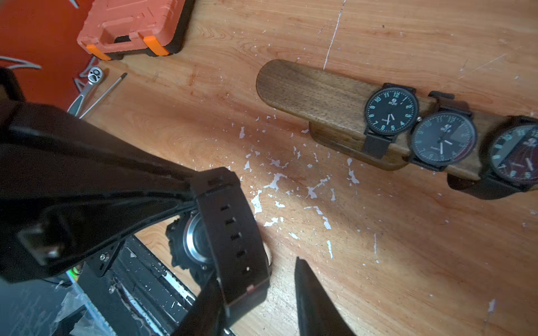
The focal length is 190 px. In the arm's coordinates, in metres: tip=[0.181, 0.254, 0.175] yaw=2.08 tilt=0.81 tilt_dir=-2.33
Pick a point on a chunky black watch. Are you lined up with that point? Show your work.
Chunky black watch: pixel (443, 137)
Where the gripper would land if lowered vertically: (264, 271)
Error right in the image: about 0.125 m
Error up in the image: about 0.084 m
Image right, in the arm's axes = (cos(yaw), sin(yaw)) = (cos(2.08), sin(2.08)) = (-0.487, 0.873)
Image up, in the arm's axes = (-sin(yaw), cos(yaw)) = (-0.873, -0.487)
Move = error right * image right + error up * image up = 0.125 * (-0.487, 0.873) + 0.084 * (-0.873, -0.487) = (-0.134, 0.068) m
Target = tip + move = (0.181, 0.254) + (-0.134, 0.068) = (0.047, 0.322) m
Distance to move = sqrt((-0.134)^2 + 0.068^2) = 0.150 m
Lined up (within 0.02 m)? 0.150 >= 0.02, so no
